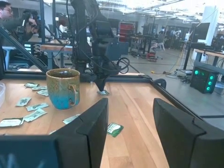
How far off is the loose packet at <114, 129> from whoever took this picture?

40.2 cm

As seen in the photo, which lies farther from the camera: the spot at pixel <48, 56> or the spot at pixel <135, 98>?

The spot at pixel <48, 56>

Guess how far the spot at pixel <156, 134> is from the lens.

40.0 cm

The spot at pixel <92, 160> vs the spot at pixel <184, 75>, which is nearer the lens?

The spot at pixel <92, 160>

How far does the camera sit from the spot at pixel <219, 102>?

281.4 cm

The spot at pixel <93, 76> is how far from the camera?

58.3 cm

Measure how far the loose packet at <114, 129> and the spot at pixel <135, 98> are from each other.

23.0 cm

